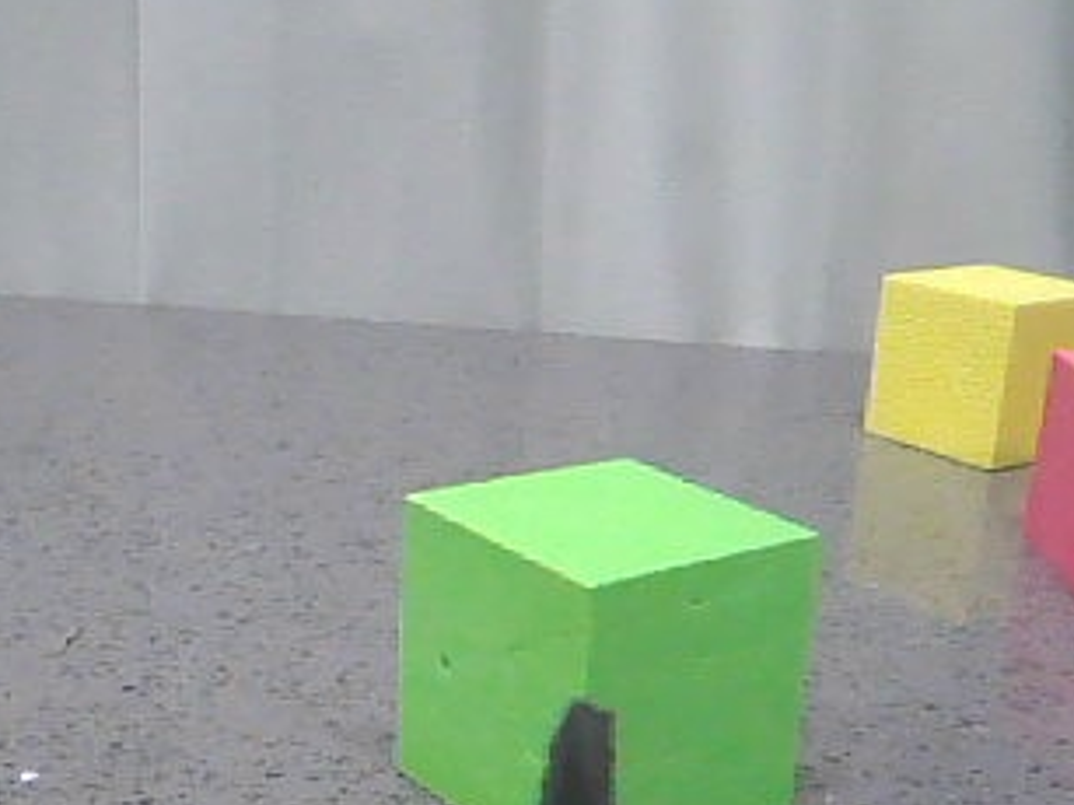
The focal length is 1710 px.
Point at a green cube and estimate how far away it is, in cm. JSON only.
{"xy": [606, 656], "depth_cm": 30.8}
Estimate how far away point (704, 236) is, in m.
0.77
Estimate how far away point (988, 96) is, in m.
0.74
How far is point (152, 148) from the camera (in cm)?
76.1
